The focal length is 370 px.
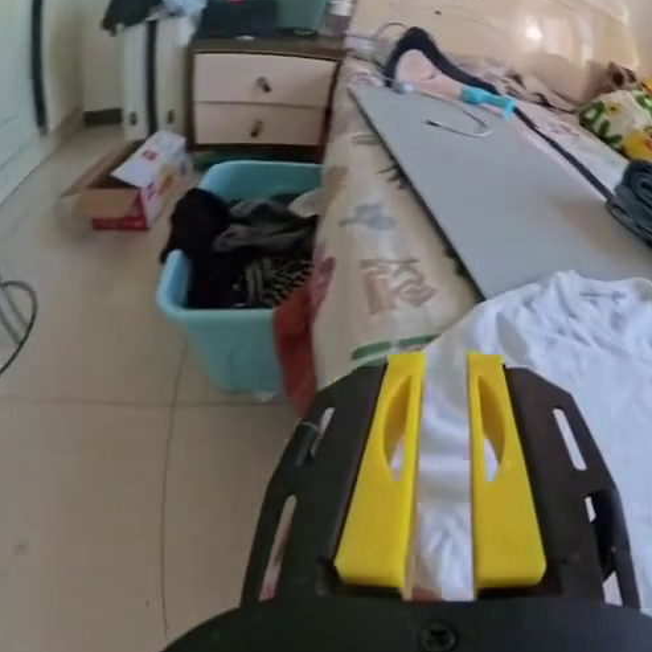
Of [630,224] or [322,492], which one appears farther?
[630,224]

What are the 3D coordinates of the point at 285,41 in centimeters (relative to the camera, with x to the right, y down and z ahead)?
(-21.8, -99.0, 112.7)

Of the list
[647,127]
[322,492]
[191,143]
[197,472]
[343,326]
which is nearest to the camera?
[322,492]

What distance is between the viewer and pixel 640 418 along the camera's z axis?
22.6 cm

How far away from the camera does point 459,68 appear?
1170 mm

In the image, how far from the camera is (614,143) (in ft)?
3.20

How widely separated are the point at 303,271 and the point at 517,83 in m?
1.27

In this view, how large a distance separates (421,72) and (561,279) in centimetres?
103.8

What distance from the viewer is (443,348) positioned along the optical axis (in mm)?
278

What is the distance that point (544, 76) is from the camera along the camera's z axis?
1376 mm

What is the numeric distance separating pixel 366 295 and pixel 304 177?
662 millimetres

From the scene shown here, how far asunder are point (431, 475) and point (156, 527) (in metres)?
0.57

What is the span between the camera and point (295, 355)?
0.55m

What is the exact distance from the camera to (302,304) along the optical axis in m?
0.56

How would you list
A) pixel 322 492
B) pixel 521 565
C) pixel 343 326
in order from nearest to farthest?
pixel 521 565, pixel 322 492, pixel 343 326

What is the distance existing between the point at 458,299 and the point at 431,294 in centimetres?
2.5

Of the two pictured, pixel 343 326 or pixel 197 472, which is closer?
pixel 343 326

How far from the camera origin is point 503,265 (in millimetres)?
356

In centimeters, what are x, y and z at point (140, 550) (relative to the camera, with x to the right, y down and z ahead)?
(-34.3, 36.2, 54.5)

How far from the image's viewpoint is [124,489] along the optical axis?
61.4 centimetres

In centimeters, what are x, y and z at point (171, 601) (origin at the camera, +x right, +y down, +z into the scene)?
(-28.6, 42.3, 49.4)

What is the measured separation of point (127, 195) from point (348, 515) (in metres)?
1.19
